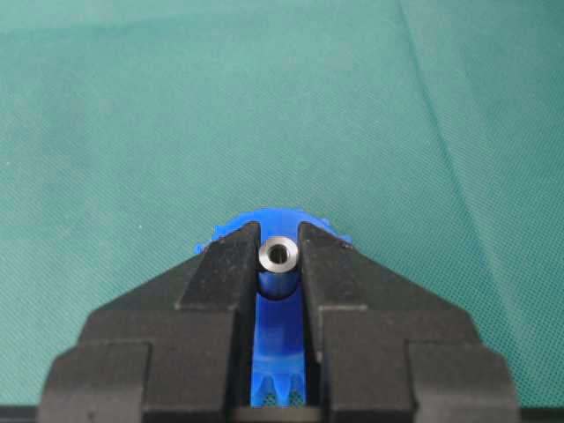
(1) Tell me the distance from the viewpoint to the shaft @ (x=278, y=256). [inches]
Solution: It's roughly 6 inches from the lens.
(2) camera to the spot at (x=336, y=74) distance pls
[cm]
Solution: Approximately 26 centimeters.
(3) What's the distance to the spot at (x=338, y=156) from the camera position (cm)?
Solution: About 24 centimeters.
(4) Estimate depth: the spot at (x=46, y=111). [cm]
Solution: About 26 centimeters from the camera.
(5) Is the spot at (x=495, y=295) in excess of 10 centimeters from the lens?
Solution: yes
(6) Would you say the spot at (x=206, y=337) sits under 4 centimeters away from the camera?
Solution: no
